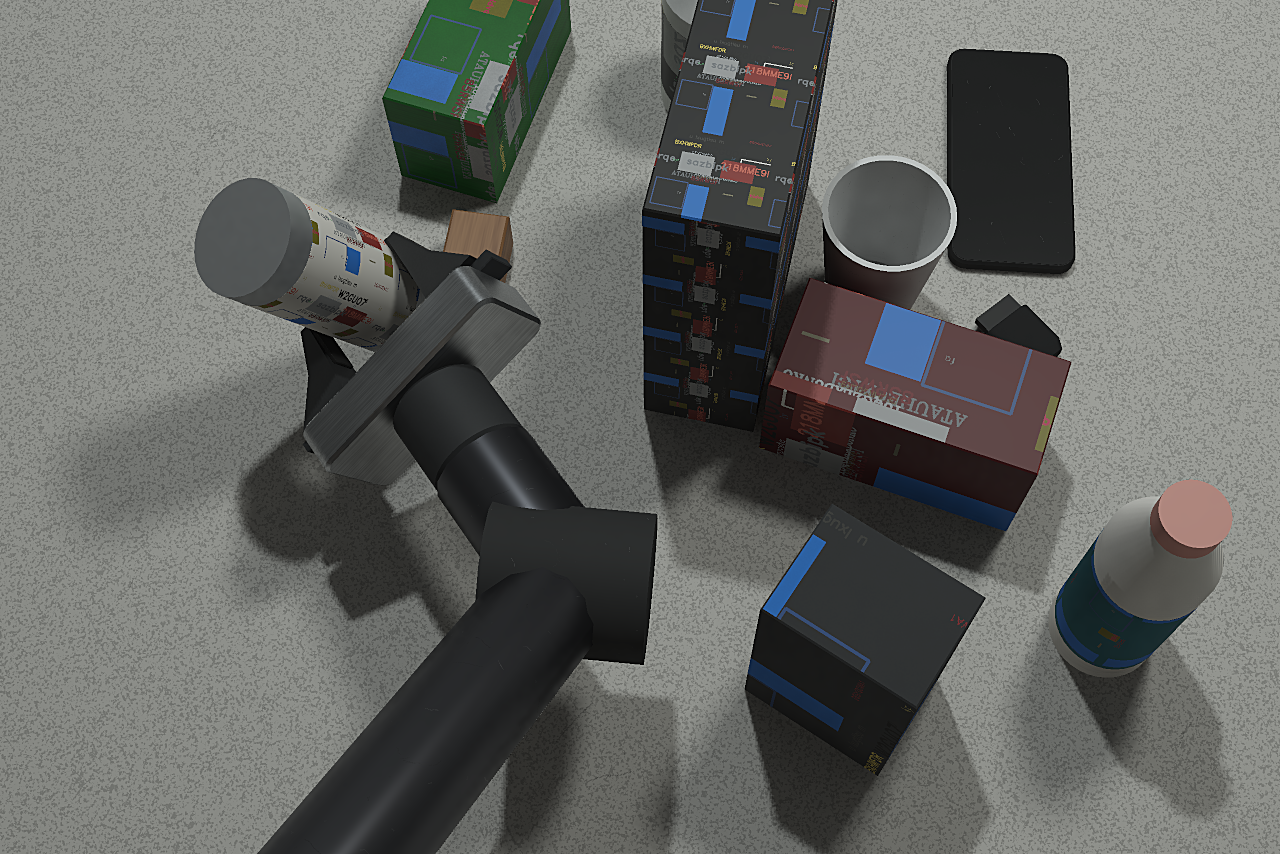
Of the cup near x=886, y=227 and the bottle near x=303, y=264, the one nearer the lens is the bottle.
Of the spot at x=907, y=695 and the box near x=912, y=404, the camera is closer to the spot at x=907, y=695.
Measured from the camera, the plug near x=1019, y=326 sits behind the spot at x=678, y=198 by 18.6 centimeters.
From the cup near x=886, y=227 to the bottle near x=303, y=264 it is 31.7 centimeters.
Of the spot at x=546, y=466 and the spot at x=503, y=250, the more remote from the camera is the spot at x=503, y=250.
The spot at x=907, y=695 and the plug near x=1019, y=326 are 27.2 centimeters apart.
The camera is separated from the spot at x=232, y=770 by 80.3 centimeters.
